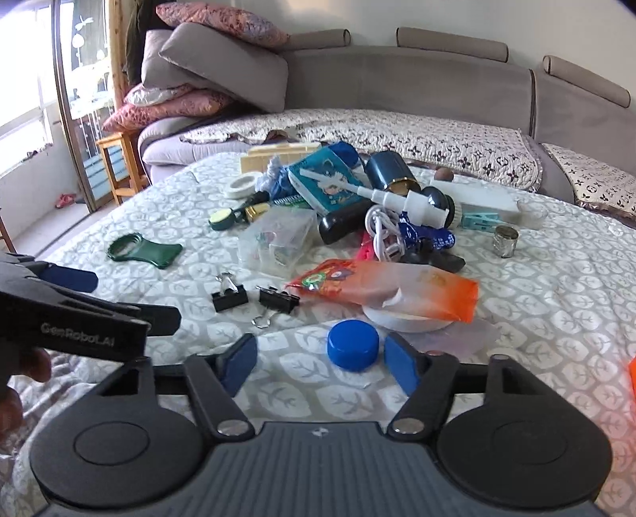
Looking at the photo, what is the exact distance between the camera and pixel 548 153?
856 mm

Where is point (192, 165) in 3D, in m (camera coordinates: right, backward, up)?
(-0.245, -0.497, 0.201)

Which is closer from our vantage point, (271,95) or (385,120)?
(385,120)

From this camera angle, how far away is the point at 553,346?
14.9 centimetres

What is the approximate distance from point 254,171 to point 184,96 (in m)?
1.102

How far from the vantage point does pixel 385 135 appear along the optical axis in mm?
785

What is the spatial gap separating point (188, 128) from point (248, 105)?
0.358 m

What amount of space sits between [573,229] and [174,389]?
411 mm

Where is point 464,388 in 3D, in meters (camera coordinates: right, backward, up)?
(0.044, -0.080, -0.036)

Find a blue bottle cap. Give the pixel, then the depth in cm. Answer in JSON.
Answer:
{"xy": [353, 350], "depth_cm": 15.3}

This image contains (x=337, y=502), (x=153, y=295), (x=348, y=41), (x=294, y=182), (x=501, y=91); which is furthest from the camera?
(x=348, y=41)

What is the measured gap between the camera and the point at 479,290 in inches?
7.84

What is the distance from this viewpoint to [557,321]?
0.165 meters

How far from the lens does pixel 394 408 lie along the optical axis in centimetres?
13.5

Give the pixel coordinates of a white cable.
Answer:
[383,233]

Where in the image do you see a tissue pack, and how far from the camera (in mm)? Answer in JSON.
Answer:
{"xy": [327, 184], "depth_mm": 281}

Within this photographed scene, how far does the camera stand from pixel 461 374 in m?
0.081

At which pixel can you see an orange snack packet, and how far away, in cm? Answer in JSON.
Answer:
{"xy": [387, 288], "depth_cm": 16.8}

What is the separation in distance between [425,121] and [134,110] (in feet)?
4.417

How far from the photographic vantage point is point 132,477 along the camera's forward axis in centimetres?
3.5

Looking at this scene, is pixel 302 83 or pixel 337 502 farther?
pixel 302 83
